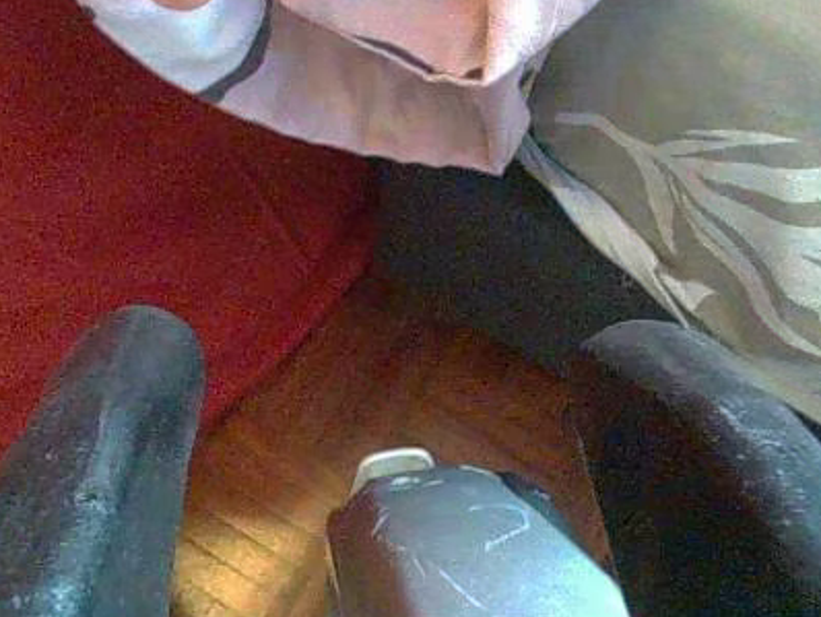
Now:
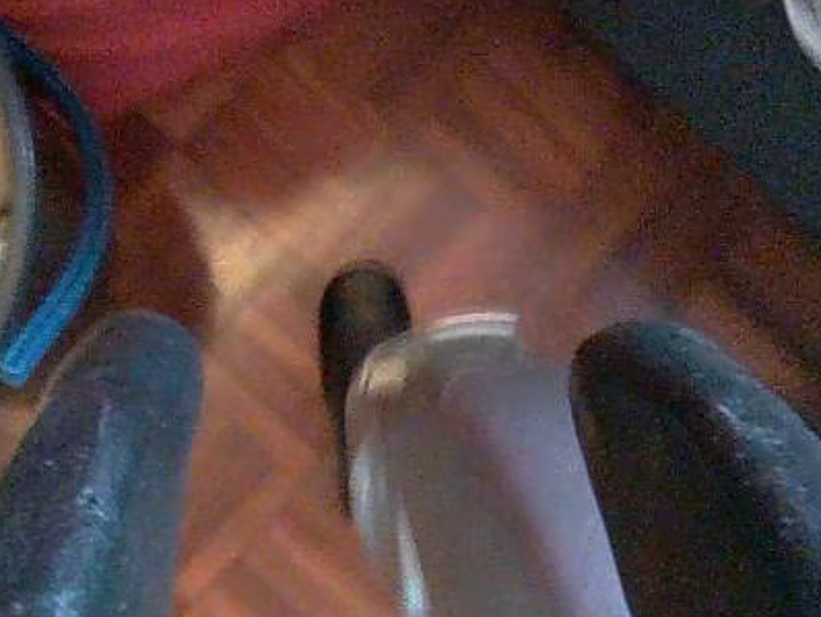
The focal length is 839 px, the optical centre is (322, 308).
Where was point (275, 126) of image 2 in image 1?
[233, 506]
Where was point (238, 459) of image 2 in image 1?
out of view
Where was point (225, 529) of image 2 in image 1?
out of view
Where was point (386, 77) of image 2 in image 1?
[337, 433]
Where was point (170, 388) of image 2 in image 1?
on the gripper
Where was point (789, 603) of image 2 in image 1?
on the gripper
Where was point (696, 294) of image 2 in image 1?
hidden
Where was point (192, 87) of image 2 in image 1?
hidden
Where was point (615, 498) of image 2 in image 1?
on the gripper
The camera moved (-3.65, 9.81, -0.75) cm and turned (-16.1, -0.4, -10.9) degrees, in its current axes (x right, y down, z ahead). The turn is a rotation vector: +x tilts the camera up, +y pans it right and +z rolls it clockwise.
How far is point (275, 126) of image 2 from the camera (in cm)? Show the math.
Same point in image 1: (233, 506)
Lens distortion: small
With the camera's turn undone = (233, 506) rotated by (16.1, 0.4, 10.9) degrees = (228, 249)
Parallax in y = 249 - 126 = 123 px
Pixels from centre = 249 - 308 = -59 px
Depth = (focal length * move down - pixels from centre * move ahead) / parallax = (839 * 9.81 - (-59) * (-0.75)) / 123 = (8230.59 - 44.25) / 123 = 8186.34 / 123 = 66.6 cm
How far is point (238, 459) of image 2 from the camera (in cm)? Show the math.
Same point in image 1: out of view, so can't triangulate
Depth ≈ 65.6 cm
